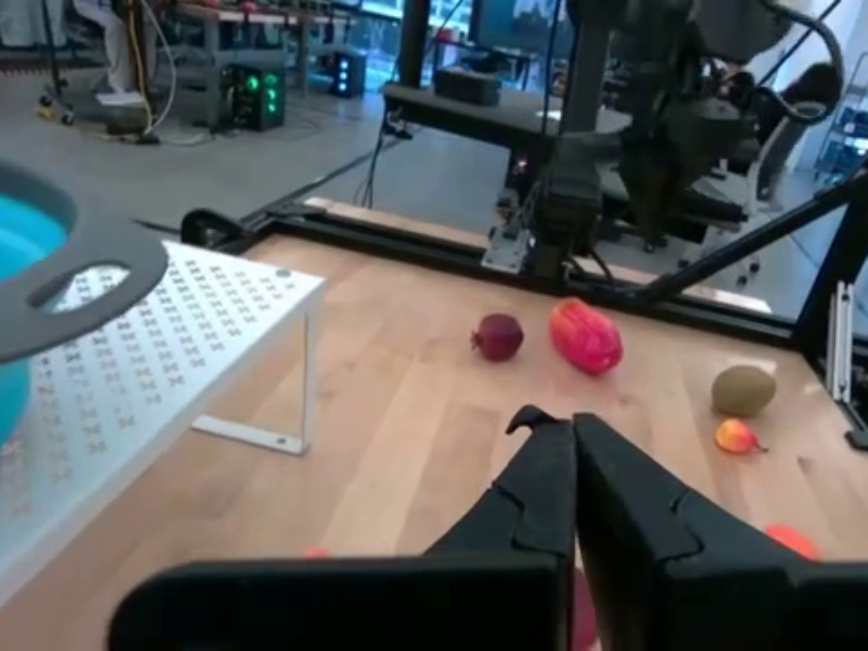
**Question:** What's the depth to the red fruit at (498,337)?
**Answer:** 58.7 cm

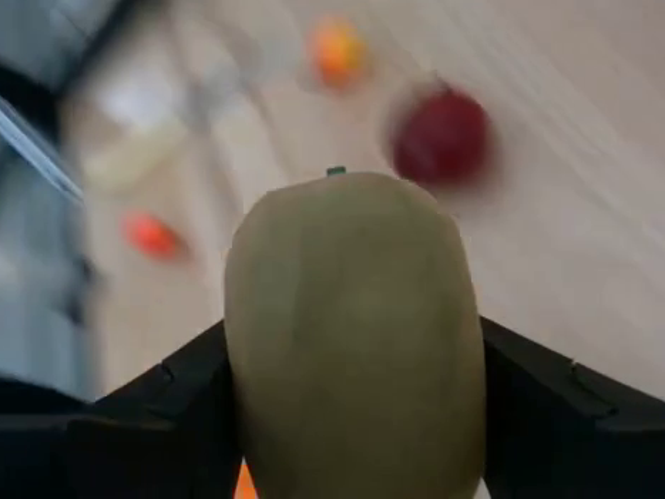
**Question:** What's the depth to the dark red round fruit at (440,134)?
**Answer:** 19.5 cm

